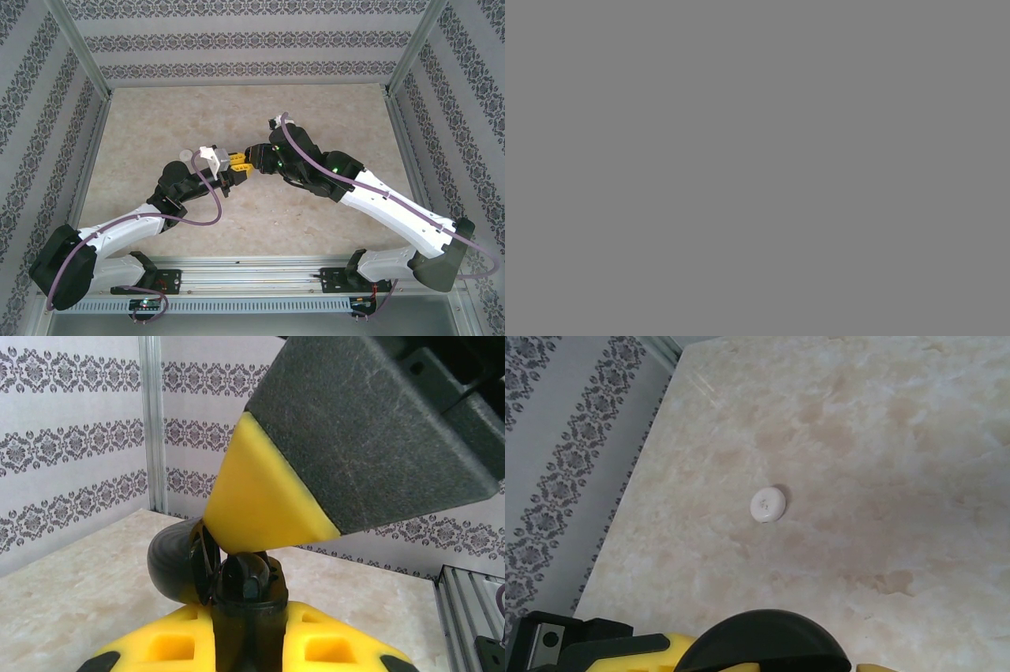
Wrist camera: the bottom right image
Question: Is the small white round case near column 769, row 505 small enough across to fit a 4 in opening?
A. No
B. Yes
Answer: B

Question: Which lies at a shorter distance from the camera: the marble table near column 956, row 454 or the raised lid near column 763, row 645?
A. the marble table
B. the raised lid
Answer: B

